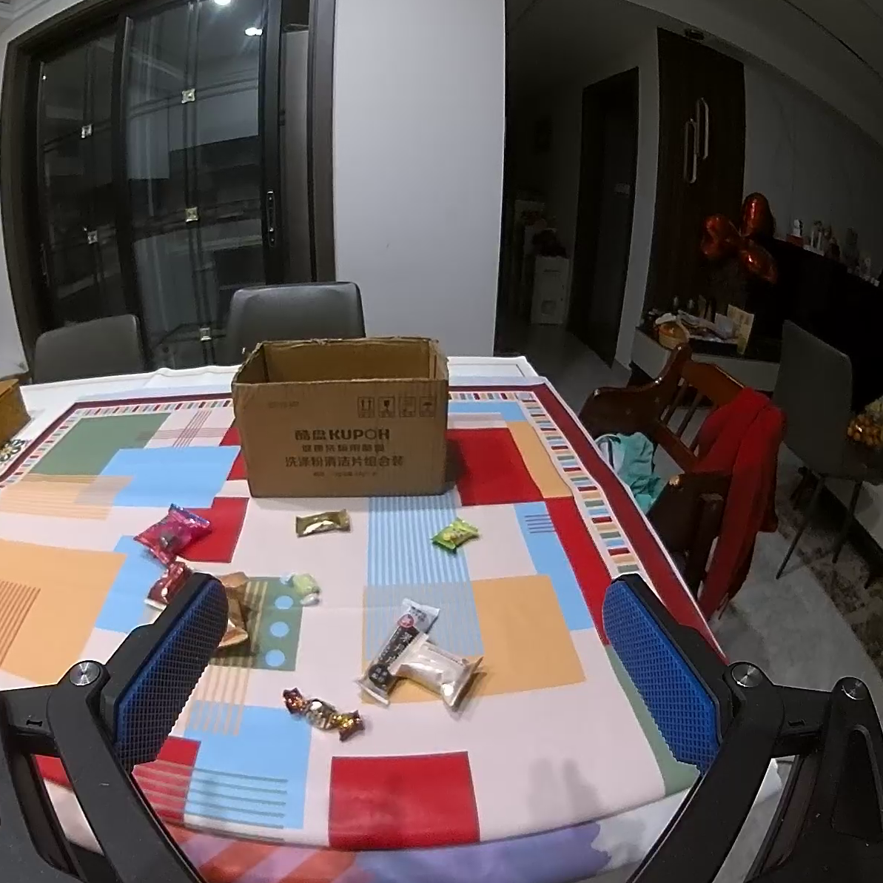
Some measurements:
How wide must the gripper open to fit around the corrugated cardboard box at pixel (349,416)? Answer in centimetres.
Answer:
23.0 cm or so.
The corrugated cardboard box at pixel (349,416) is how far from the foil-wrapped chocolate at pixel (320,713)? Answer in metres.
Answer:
Estimated: 0.297 m.
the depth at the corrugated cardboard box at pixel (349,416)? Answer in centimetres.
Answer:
That's 48.0 cm.
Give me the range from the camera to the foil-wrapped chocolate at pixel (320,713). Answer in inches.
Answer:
It's 11.3 in away.
